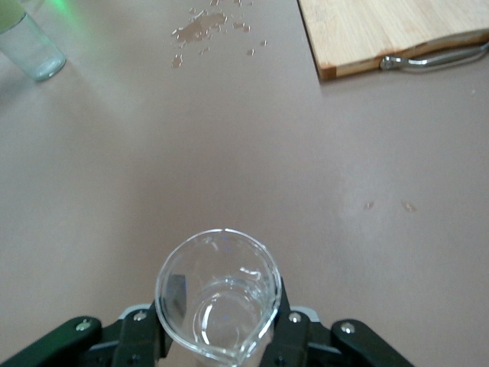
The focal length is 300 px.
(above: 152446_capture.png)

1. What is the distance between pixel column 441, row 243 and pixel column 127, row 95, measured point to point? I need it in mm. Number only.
402
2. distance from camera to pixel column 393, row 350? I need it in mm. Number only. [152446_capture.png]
98
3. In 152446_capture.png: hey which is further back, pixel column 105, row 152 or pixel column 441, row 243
pixel column 105, row 152
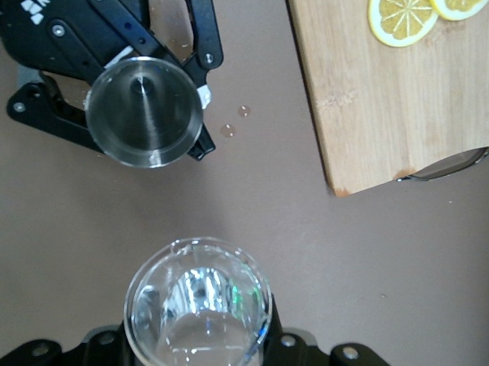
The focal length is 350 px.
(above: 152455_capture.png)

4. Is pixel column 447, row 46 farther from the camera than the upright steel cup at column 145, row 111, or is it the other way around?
pixel column 447, row 46
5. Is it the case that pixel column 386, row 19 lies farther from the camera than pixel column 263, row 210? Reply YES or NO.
NO.
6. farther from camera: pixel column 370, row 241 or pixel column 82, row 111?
pixel column 370, row 241
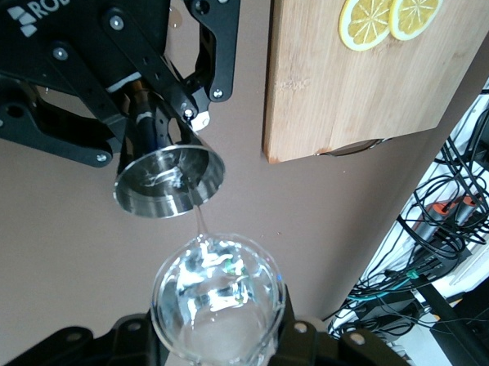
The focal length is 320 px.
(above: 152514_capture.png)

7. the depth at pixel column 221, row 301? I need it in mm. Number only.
143
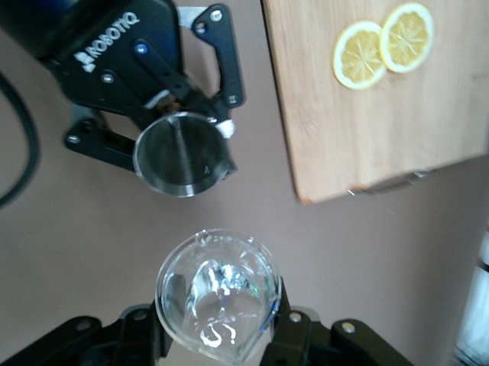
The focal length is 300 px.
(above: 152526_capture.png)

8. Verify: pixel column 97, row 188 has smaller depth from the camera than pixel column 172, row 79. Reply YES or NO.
NO.
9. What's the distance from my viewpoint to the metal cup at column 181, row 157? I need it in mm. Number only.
173
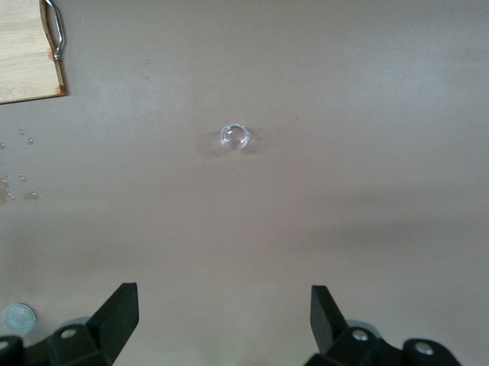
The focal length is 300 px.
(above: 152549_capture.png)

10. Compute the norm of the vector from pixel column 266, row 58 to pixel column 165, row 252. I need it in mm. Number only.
428
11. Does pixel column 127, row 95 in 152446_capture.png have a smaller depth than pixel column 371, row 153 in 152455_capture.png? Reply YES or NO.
NO.
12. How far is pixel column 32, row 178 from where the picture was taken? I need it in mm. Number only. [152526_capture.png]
298
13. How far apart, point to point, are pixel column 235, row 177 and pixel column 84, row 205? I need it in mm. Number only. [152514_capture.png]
161
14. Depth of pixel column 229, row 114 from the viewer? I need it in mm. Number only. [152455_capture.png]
299
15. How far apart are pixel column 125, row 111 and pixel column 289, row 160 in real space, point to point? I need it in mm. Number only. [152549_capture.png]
326
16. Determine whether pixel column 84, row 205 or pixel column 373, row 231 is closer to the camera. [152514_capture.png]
pixel column 84, row 205
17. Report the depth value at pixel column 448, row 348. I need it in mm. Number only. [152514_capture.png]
847
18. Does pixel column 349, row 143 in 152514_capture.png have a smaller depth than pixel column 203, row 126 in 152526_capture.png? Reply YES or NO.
NO.
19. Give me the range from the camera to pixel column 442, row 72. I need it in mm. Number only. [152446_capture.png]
284
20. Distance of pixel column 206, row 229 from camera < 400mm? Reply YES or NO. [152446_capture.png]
YES.
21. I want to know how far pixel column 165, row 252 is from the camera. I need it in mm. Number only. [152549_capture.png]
609
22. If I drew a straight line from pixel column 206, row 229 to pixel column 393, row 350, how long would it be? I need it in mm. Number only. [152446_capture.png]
187
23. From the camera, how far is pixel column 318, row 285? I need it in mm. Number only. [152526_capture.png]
431
